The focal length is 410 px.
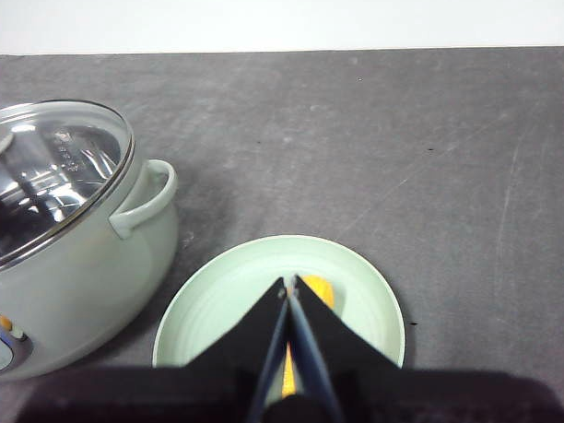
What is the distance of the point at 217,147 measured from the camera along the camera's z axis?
0.580 m

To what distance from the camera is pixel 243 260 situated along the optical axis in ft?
1.320

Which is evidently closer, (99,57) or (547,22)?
(547,22)

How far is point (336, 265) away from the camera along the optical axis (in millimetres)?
385

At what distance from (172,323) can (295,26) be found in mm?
586

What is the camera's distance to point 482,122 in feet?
1.733

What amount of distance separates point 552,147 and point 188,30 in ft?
2.151

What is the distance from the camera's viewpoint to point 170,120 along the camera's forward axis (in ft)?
2.137

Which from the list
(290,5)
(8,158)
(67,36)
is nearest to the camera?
(8,158)

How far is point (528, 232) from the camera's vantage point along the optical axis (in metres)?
0.395

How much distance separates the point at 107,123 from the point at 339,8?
47.4 cm

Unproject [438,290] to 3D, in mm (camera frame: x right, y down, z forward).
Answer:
(138, 70, 367)

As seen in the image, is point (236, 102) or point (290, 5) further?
point (290, 5)

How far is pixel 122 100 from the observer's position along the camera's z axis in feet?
2.369

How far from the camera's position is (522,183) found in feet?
1.448

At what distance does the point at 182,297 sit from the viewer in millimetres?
374

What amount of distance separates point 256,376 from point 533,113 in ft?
1.887

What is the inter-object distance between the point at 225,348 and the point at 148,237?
0.947 feet

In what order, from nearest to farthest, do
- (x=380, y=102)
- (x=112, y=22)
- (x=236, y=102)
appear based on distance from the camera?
(x=380, y=102), (x=236, y=102), (x=112, y=22)

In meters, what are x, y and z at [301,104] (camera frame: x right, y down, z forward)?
(0.030, -0.163, 0.628)

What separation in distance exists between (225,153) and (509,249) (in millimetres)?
360

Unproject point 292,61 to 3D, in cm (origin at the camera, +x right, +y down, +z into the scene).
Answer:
(1.9, -26.9, 74.0)

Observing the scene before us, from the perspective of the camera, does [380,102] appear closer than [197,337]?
No
